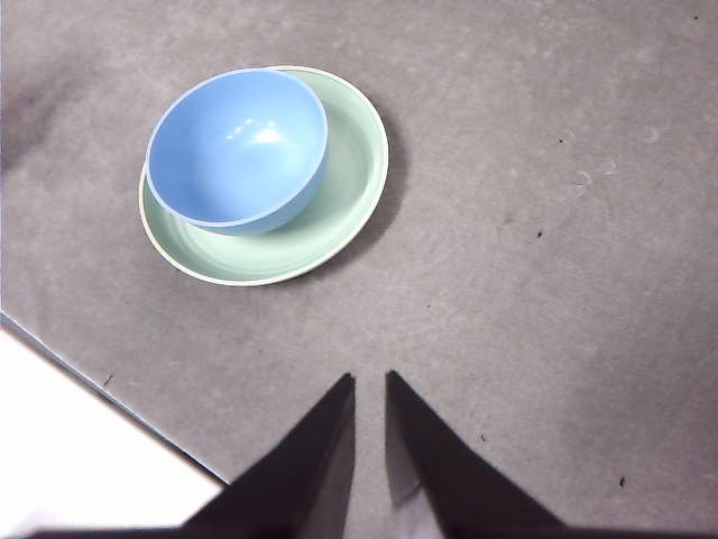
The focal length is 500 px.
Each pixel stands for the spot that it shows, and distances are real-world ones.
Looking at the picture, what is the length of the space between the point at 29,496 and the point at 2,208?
0.25 metres

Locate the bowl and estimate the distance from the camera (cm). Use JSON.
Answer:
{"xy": [237, 148], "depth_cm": 41.3}

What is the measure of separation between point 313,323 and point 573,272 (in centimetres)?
18.6

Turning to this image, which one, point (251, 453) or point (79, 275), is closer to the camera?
point (251, 453)

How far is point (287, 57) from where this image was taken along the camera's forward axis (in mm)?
470

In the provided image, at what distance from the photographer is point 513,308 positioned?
1.140ft

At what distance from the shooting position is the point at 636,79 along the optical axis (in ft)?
1.32

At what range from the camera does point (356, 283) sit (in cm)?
37.1

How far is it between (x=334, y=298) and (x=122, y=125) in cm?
27.1

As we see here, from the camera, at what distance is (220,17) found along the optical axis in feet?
1.65

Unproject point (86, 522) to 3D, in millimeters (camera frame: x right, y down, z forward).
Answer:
(-186, 168, 334)

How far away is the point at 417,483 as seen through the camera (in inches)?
3.17

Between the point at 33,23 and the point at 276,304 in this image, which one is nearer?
the point at 276,304

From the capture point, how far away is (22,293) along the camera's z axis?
412mm

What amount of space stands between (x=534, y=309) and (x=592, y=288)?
0.137 ft

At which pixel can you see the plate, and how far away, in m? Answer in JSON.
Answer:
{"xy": [348, 192], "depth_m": 0.394}

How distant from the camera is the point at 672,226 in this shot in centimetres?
35.3

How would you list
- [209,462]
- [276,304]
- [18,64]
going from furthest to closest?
[18,64] → [276,304] → [209,462]

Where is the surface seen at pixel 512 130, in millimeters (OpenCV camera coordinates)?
(114, -109, 401)
